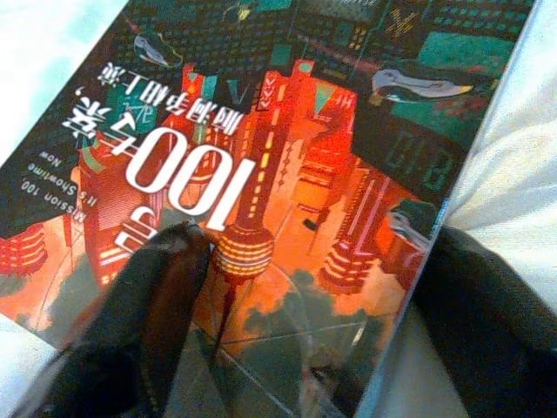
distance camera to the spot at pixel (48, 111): 0.13 m
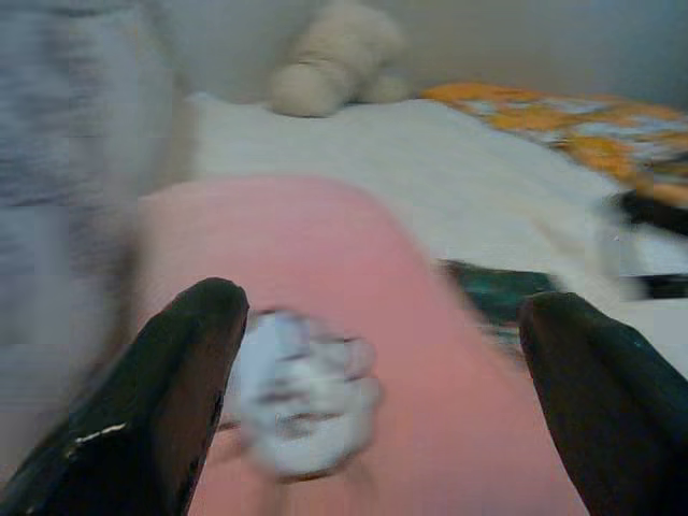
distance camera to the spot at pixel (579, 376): 0.08 m
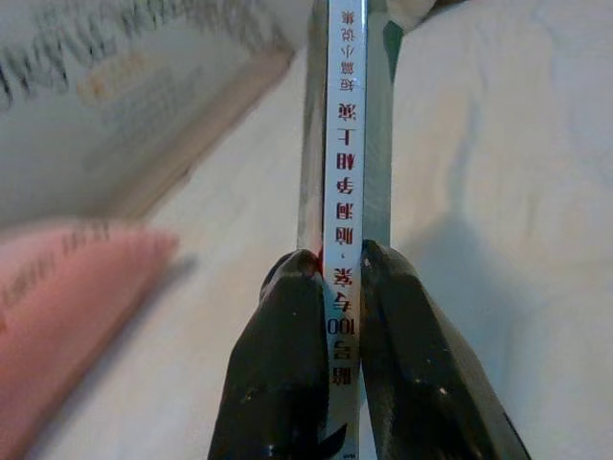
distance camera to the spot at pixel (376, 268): 0.08 m
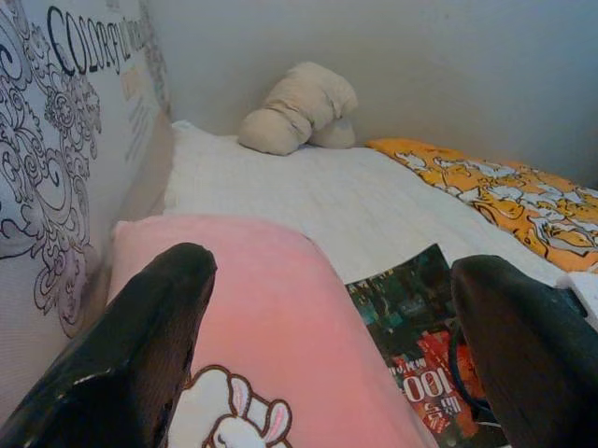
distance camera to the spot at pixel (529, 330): 0.07 m
